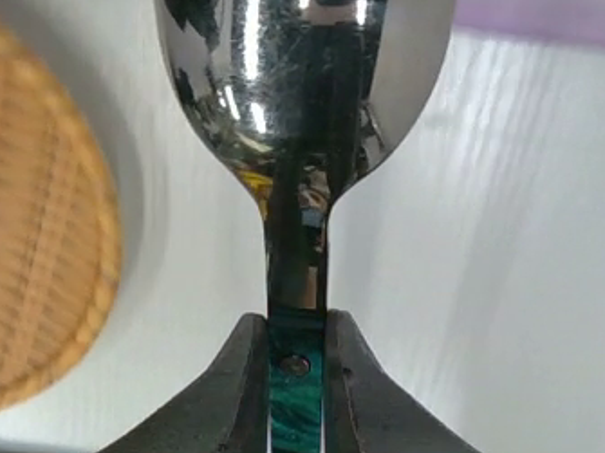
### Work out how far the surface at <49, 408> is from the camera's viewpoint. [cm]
31.1 centimetres

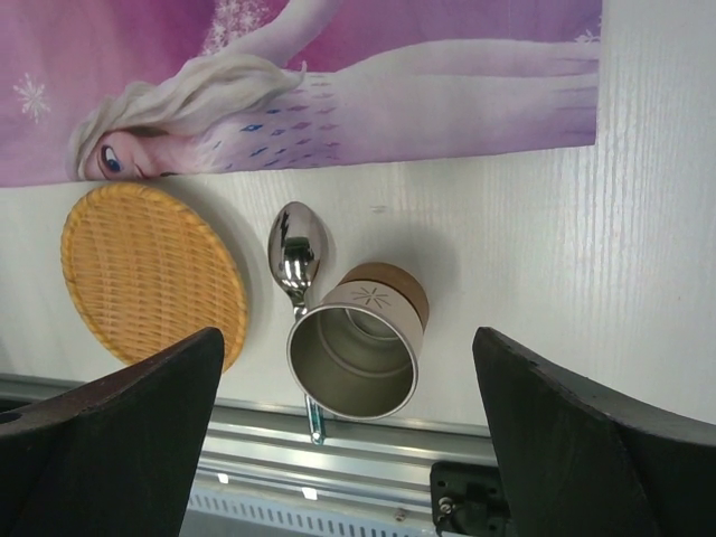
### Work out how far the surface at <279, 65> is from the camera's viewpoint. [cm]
27.5 centimetres

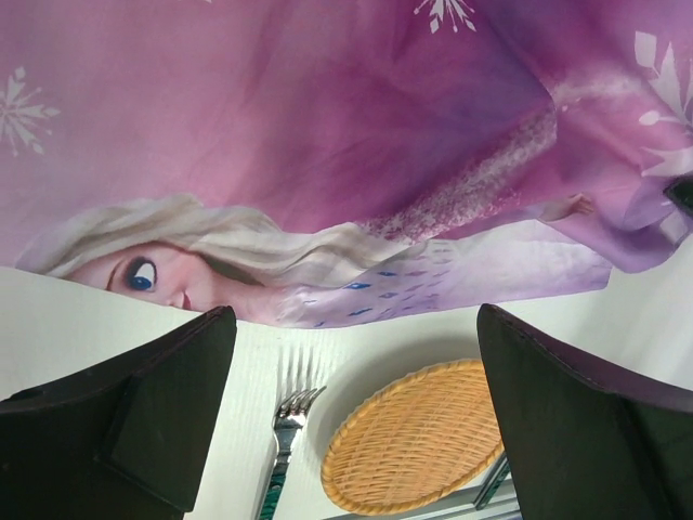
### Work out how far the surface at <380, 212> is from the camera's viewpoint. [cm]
23.4 centimetres

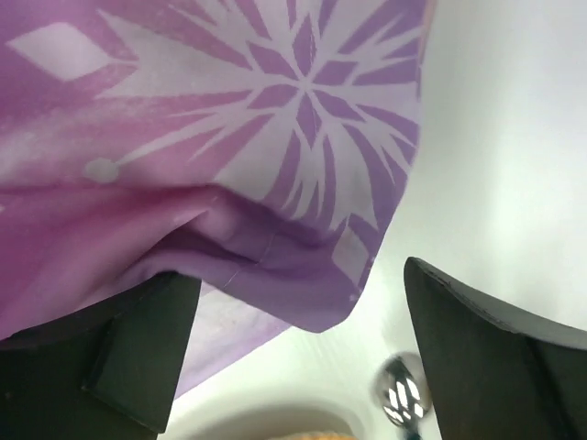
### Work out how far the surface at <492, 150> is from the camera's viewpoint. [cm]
18.0 centimetres

